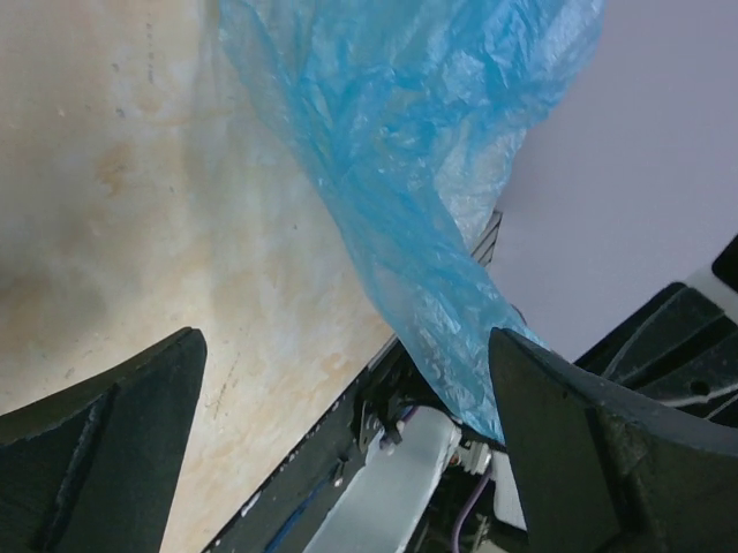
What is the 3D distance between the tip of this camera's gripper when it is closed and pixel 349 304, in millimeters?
178

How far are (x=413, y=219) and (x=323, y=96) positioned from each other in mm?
59

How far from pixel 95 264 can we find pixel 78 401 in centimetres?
6.9

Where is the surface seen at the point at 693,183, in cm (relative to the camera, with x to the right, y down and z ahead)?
(36.9, -10.6, 58.1)

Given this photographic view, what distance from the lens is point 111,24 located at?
0.126m

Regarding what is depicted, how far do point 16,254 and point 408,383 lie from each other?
0.368 meters

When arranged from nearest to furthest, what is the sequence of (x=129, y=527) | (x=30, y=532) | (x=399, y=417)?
(x=30, y=532)
(x=129, y=527)
(x=399, y=417)

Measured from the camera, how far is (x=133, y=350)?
0.551 ft

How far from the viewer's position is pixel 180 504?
8.74 inches

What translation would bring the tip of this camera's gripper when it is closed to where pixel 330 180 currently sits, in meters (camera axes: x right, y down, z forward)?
(-0.007, -0.055, 0.037)

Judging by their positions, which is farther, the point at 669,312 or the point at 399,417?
the point at 399,417

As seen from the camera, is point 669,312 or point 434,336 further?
point 669,312

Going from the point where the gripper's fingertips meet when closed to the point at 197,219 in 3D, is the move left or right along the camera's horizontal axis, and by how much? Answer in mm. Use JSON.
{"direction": "left", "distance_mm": 54}

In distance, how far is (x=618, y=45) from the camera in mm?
560

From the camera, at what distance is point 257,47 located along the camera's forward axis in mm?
177

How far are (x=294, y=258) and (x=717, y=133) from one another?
1.753 feet

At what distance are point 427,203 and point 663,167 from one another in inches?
20.54

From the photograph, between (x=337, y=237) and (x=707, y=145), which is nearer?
(x=337, y=237)

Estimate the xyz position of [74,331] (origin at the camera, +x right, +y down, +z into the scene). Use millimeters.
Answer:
(-88, 16, 144)

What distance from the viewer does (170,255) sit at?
0.170 metres

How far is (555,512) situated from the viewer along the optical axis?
0.104 meters

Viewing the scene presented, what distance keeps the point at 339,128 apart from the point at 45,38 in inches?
3.81

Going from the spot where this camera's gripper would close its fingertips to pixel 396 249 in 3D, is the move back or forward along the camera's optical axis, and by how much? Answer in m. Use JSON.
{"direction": "forward", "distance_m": 0.033}

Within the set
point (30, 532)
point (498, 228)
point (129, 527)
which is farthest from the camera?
point (498, 228)

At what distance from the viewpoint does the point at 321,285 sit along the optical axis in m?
0.281

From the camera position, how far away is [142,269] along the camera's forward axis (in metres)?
0.160

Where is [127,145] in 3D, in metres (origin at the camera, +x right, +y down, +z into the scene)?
(-0.070, -0.038, 0.141)
